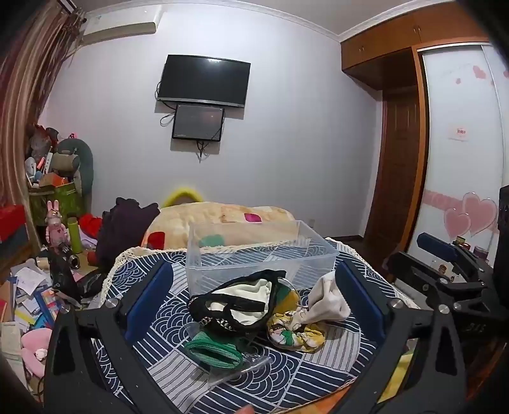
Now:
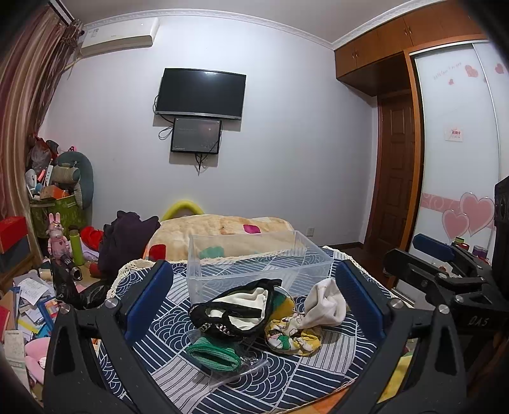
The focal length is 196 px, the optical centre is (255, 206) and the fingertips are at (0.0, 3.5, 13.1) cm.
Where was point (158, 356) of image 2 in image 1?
[154, 350]
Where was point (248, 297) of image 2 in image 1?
[250, 289]
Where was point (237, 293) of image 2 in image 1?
[239, 284]
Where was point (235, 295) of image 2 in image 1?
[237, 286]
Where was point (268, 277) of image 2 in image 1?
[271, 268]
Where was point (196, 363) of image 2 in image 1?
[195, 359]
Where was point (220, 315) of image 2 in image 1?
[221, 308]
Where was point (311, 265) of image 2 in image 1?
[314, 257]
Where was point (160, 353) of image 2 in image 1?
[157, 347]
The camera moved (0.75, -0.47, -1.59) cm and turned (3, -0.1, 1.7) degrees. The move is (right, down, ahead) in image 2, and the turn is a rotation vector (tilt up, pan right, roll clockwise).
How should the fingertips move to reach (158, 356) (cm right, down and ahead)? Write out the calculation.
In image 1: (154, 350)
Lens distortion: too large to triangulate
Estimated depth ≈ 18.4 cm
Right of the camera ≈ -13.3 cm
Down from the camera ≈ 20.6 cm
Offset = (right, down, depth) − fingertips = (-13.3, 20.6, 18.4) − (0.0, 3.5, 13.1) = (-13.3, 17.1, 5.3) cm
If I closed now, would that point be between the fingertips? no
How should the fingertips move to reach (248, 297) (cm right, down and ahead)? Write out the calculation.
In image 1: (250, 289)
Lens distortion: small
With the camera's turn undone = (250, 289) rotated by (-3, 0.1, -1.7) degrees = (253, 301)
Parallax in x = 253 − 248 = 5 px, too small to triangulate
Estimated depth ≈ 26.0 cm
Right of the camera ≈ -1.0 cm
Down from the camera ≈ 13.1 cm
Offset = (right, down, depth) − fingertips = (-1.0, 13.1, 26.0) − (0.0, 3.5, 13.1) = (-1.0, 9.6, 12.9) cm
If I closed now, would that point be between the fingertips? no
